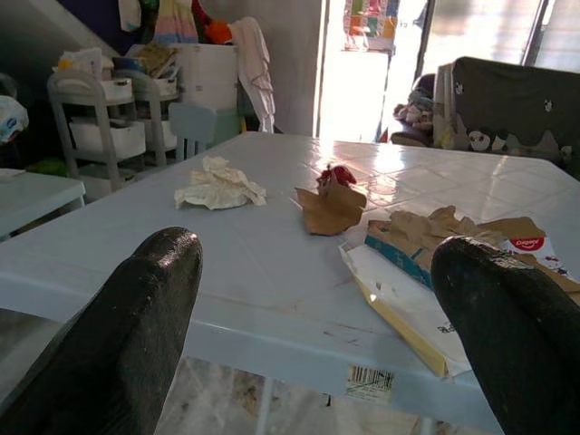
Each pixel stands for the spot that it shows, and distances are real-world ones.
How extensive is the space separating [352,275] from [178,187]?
13.16 inches

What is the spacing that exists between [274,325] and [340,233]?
0.186 metres

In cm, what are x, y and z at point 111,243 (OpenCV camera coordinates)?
(-19.4, 2.9, 39.6)

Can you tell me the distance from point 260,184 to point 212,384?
772mm

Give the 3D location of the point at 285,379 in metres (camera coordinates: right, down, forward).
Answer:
(-0.005, 0.121, 0.273)

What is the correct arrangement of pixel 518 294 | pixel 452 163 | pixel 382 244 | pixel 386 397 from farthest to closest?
pixel 452 163
pixel 382 244
pixel 386 397
pixel 518 294

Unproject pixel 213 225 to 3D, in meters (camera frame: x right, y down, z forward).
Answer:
(-0.096, 0.010, 0.450)

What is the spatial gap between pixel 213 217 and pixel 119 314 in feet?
1.351

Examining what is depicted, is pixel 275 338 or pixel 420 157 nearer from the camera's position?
pixel 275 338

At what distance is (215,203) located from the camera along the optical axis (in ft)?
1.629

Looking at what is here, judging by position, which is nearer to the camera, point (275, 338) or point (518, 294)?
point (518, 294)

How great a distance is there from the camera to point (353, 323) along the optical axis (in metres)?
0.288

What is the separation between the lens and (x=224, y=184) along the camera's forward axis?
521 mm

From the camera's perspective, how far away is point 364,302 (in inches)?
12.39

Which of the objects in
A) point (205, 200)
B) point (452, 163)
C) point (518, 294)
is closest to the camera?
point (518, 294)

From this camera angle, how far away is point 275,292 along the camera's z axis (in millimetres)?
324

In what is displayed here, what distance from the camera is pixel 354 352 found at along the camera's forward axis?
0.839 ft

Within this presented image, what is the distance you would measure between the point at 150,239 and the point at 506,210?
571 mm

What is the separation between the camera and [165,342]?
75 millimetres

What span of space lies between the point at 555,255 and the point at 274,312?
293mm

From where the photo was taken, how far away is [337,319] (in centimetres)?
29.1

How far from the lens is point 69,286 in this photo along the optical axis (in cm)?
31.6

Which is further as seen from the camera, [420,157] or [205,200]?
[420,157]
